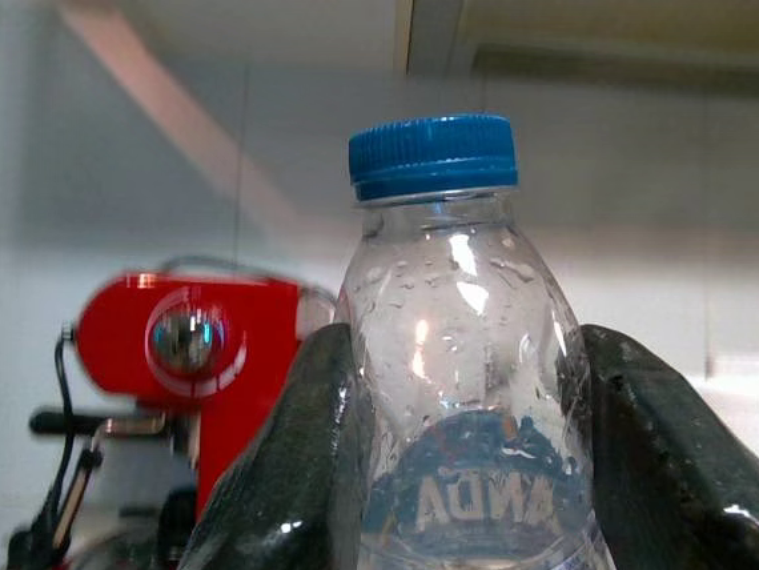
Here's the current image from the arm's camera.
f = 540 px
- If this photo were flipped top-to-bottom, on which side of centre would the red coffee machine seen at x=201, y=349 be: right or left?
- Left.
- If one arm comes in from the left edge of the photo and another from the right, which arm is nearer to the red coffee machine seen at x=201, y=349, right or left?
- Left.
